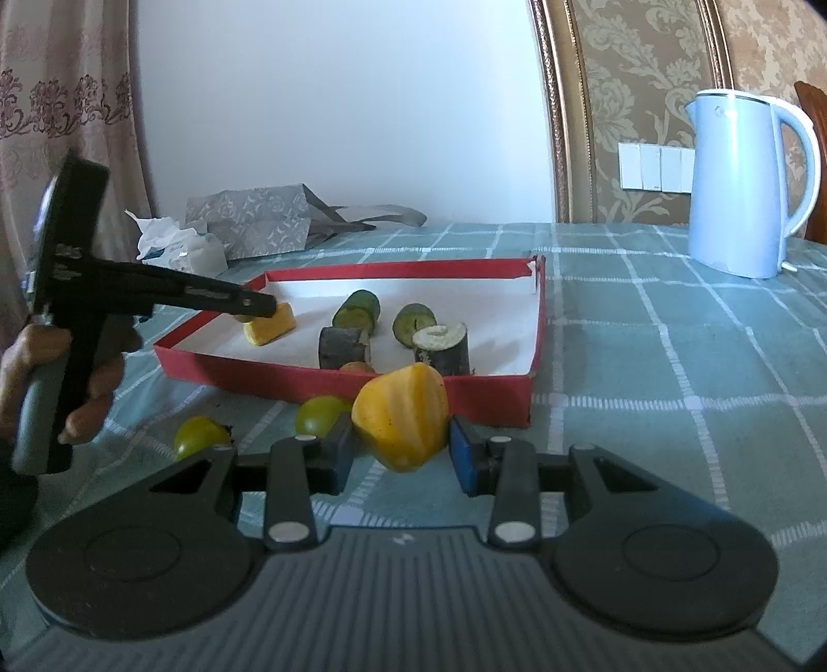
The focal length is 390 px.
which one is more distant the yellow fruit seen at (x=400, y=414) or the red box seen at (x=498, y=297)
red box

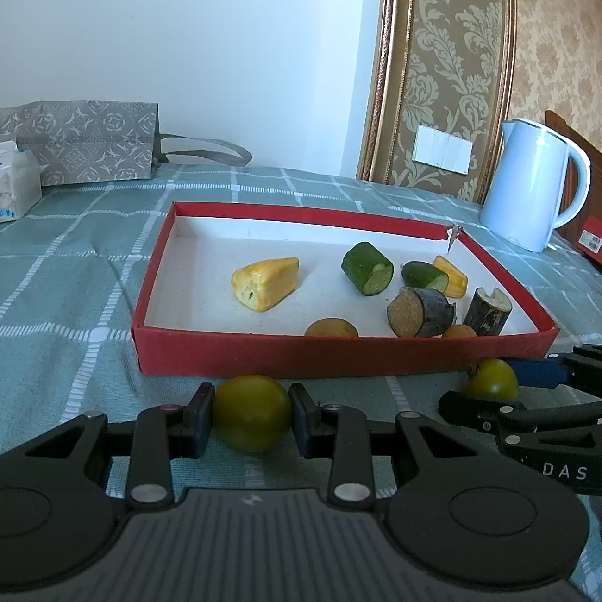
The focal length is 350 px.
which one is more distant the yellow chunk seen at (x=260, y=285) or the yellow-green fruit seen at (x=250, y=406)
yellow chunk

